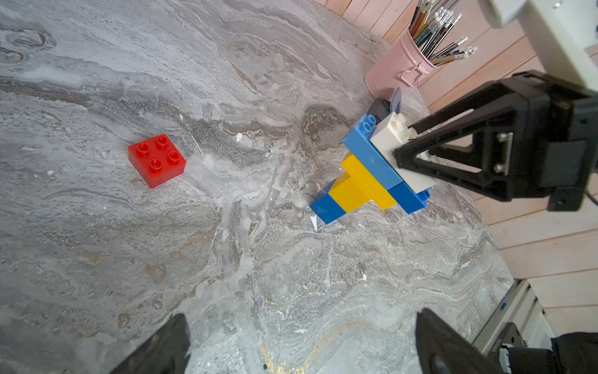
Do you think the spot at (447, 196) or the toy blocks at (371, 171) is closer to the camera? Answer in a sentence.
=> From the camera's viewpoint, the closer of the spot at (447, 196) and the toy blocks at (371, 171) is the toy blocks at (371, 171).
The red brick at (156, 159) from the toy blocks at (371, 171), distance? (in cm) Round it. Answer in a sentence.
=> The red brick at (156, 159) and the toy blocks at (371, 171) sit about 18 cm from each other.
The red brick at (156, 159) is how far from the camera? (in cm) Round it. Answer in a sentence.
=> The distance between the lens and the red brick at (156, 159) is 19 cm.
Quick sanity check: the spot at (528, 15) more than 30 cm out from the camera?
=> No
How far would I have to move to get from the spot at (502, 340) to the spot at (75, 218) in a straight line? (in cm) Round it. Reply in plain English.
=> Straight-line distance, the spot at (502, 340) to the spot at (75, 218): 59 cm.
How far is it from the spot at (447, 196) over to the spot at (86, 183)? (in cm) Round it. Answer in a sentence.
=> distance from the spot at (447, 196) to the spot at (86, 183) is roughly 59 cm
In terms of distance to the camera, which is greater: the spot at (142, 12) or the spot at (88, 200)? Answer in a sentence.
=> Ranking the spot at (142, 12) and the spot at (88, 200) by depth, the farther comes out as the spot at (142, 12).
What is the Euclidean distance between the spot at (528, 15) and the spot at (142, 12)? (in cm) Round it. Answer in a sentence.
=> In the real scene, the spot at (528, 15) and the spot at (142, 12) are separated by 35 cm, point to point.
